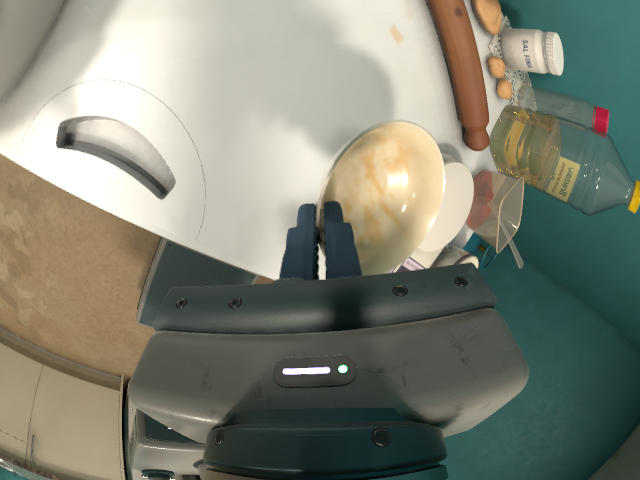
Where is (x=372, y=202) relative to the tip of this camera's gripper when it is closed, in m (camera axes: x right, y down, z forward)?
(0.042, -0.015, 0.037)

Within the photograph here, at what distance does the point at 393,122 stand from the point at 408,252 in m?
0.109

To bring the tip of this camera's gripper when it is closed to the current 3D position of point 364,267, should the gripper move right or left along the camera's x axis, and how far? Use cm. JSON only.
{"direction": "right", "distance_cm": 3.3}

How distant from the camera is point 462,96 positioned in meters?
0.258

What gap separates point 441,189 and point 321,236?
110 millimetres

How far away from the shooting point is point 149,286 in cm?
82.3

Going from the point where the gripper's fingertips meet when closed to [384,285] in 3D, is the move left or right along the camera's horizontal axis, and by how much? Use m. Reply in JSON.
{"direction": "right", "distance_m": 0.019}

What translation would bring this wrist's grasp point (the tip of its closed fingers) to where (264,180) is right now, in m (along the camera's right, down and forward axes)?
(-0.056, -0.043, 0.076)

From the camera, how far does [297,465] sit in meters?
0.028

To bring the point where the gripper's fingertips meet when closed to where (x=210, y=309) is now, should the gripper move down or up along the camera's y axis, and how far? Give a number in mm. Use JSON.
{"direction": "down", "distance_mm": 38}

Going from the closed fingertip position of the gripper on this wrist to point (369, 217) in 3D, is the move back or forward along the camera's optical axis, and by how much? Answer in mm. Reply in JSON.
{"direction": "forward", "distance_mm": 41}

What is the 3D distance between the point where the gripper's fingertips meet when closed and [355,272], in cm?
7.3

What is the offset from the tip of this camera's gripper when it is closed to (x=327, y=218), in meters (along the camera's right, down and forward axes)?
(0.004, 0.004, -0.025)

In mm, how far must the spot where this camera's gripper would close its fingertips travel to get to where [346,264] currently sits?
67

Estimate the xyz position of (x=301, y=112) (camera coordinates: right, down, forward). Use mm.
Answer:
(-18, -124, 221)

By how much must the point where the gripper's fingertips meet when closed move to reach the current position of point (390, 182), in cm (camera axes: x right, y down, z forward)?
(5.8, -3.1, 3.4)

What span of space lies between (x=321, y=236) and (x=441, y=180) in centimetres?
11.0

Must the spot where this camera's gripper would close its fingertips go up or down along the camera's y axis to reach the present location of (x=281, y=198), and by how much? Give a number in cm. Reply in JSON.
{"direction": "up", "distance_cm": 2.7}

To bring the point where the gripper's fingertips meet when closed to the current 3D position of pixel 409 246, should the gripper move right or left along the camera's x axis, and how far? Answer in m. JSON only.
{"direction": "right", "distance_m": 0.074}

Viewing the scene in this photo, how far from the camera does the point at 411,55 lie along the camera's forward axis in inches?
9.03
